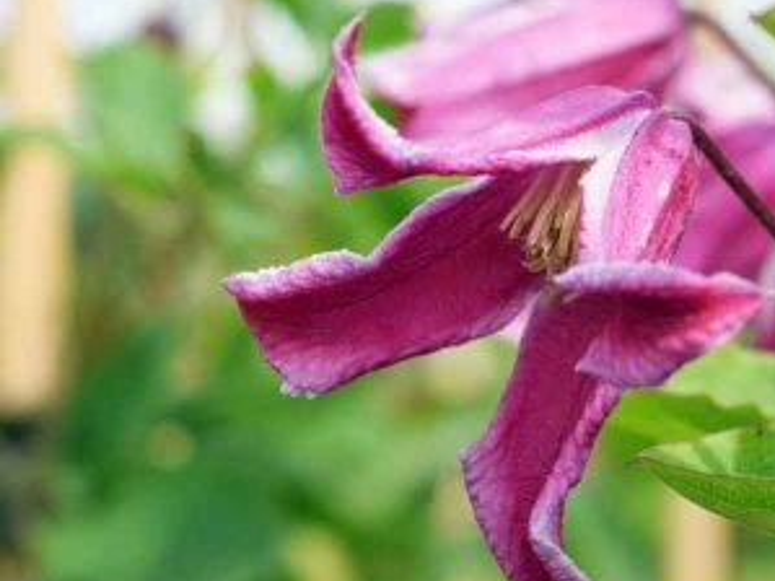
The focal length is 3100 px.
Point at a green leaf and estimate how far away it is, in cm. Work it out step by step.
Position in the image: (172, 543)
Opposite edges: (42, 556), (278, 533)
Apparent span = sqrt((278 - 42)^2 + (556 - 533)^2) = 237 px
Real span ≈ 3.8 cm
Distance from the camera = focal length * real span / apparent span = 3100 * 3.8 / 237 = 49.7 cm
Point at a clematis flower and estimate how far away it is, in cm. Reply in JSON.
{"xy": [506, 263], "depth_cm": 26.2}
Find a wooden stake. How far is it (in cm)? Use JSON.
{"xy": [685, 520], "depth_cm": 54.0}
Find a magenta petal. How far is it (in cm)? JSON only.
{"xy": [540, 460], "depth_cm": 25.2}
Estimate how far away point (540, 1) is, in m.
0.325
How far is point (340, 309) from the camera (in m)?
0.252
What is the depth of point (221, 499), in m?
0.499
